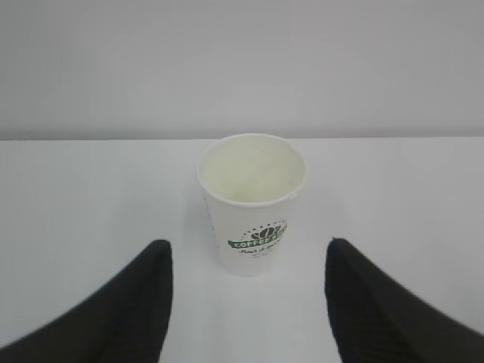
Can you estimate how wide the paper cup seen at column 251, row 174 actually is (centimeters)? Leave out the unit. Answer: 7.3
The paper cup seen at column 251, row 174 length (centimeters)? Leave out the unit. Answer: 11.0
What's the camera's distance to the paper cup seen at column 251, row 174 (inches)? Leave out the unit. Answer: 13.6
